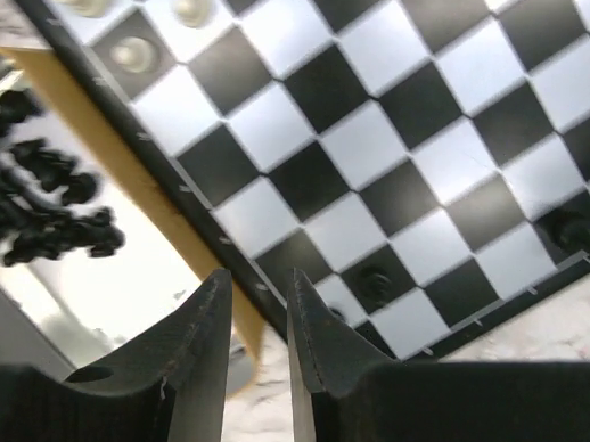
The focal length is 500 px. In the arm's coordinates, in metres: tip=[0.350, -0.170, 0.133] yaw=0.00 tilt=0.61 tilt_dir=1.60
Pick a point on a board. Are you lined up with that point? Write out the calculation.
Board: at (429, 91)
Where the gripper would land if lowered straight down: (269, 202)
Gap right in the picture: about 0.075 m
Gap up in the picture: about 0.054 m
Picture right, in the arm's axes = (cos(yaw), sin(yaw)) = (cos(0.00), sin(0.00)) = (1.000, 0.000)
Picture up, in the arm's axes = (-sin(yaw), cos(yaw)) = (0.000, 1.000)
Move = gap right * picture right + gap up * picture up = 0.075 * (1.000, 0.000) + 0.054 * (0.000, 1.000) = (0.075, 0.054) m
Target = tip + move = (0.350, -0.170) + (0.075, 0.054) = (0.425, -0.116) m
Length of the move = sqrt(0.075^2 + 0.054^2) = 0.092 m
Lined up (within 0.02 m)? 0.092 >= 0.02, so no
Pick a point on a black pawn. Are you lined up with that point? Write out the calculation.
Black pawn: at (578, 232)
Where the gripper would land if lowered straight down: (269, 202)
Gap right in the picture: about 0.150 m
Gap up in the picture: about -0.012 m
Picture right, in the arm's axes = (cos(yaw), sin(yaw)) = (cos(0.00), sin(0.00)) = (1.000, 0.000)
Picture up, in the arm's axes = (-sin(yaw), cos(yaw)) = (0.000, 1.000)
Move = gap right * picture right + gap up * picture up = 0.150 * (1.000, 0.000) + (-0.012) * (0.000, 1.000) = (0.150, -0.012) m
Target = tip + move = (0.350, -0.170) + (0.150, -0.012) = (0.500, -0.182) m
Length of the move = sqrt(0.150^2 + (-0.012)^2) = 0.150 m
Lined up (within 0.02 m)? 0.150 >= 0.02, so no
